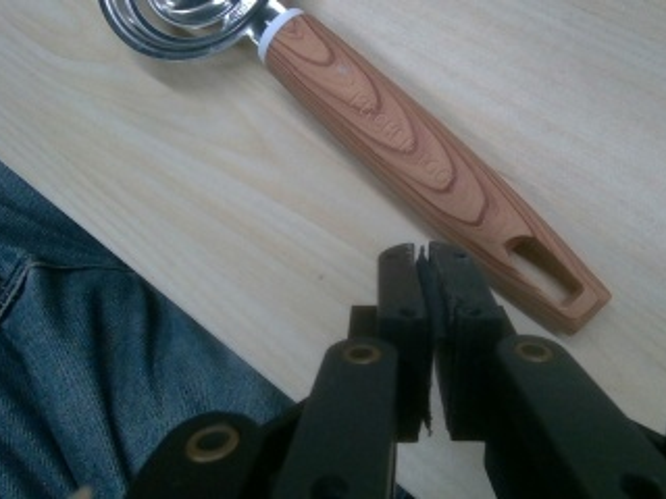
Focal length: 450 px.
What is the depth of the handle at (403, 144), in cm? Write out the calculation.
Real size ≈ 12.9 cm
Edge pixels: (278, 27), (589, 317)
Apparent size = sqrt((589 - 278)^2 + (317 - 27)^2) = 425 px
Depth = focal length * real size / apparent size = 450 * 12.9 / 425 = 13.7 cm
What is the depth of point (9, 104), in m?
0.177
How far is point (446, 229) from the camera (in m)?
0.133
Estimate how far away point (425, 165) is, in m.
0.133
